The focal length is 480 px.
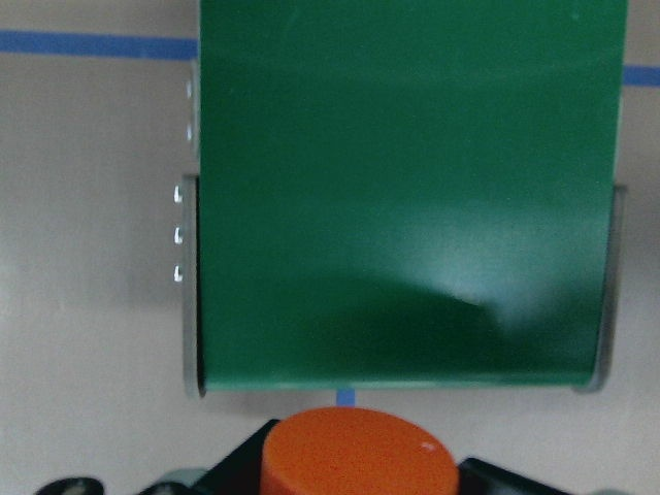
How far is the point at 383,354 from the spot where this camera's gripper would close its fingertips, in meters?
0.025

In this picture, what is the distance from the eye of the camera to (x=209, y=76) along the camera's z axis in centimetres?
15.9

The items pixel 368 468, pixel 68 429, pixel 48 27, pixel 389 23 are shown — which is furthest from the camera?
pixel 68 429

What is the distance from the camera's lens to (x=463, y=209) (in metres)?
0.171

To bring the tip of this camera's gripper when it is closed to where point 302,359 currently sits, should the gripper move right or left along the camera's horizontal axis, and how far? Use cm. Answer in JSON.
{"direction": "left", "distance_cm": 2.3}

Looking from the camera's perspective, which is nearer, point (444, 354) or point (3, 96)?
point (444, 354)

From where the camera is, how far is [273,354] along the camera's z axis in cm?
17.2

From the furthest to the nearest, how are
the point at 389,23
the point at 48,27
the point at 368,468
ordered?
the point at 48,27 > the point at 389,23 > the point at 368,468

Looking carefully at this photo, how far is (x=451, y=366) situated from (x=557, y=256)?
0.056 m

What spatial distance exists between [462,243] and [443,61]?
0.210 ft

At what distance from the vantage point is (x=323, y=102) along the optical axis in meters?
0.163

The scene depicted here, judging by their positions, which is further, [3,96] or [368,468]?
[3,96]

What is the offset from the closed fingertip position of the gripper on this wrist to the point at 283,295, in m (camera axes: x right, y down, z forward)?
(-0.030, -0.041, 0.009)

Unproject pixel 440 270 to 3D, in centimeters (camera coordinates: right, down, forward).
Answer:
(3.9, 0.9, 17.3)

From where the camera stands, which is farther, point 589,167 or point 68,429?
point 68,429

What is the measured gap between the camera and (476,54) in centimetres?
16.5

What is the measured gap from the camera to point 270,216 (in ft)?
0.546

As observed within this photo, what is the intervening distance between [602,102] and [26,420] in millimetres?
297

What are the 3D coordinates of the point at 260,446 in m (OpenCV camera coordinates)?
(-0.019, 0.052, 0.124)

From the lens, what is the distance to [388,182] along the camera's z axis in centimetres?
16.8

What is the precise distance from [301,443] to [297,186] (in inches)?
3.35

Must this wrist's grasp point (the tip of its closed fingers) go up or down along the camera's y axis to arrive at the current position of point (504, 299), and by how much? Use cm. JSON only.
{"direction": "up", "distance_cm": 3.9}

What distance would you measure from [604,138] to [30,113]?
0.248m

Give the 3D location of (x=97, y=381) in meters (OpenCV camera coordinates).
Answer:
(-0.120, 0.068, 0.241)

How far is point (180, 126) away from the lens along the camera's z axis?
0.231 metres

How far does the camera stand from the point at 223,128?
162 mm

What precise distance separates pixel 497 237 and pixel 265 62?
10.2 cm
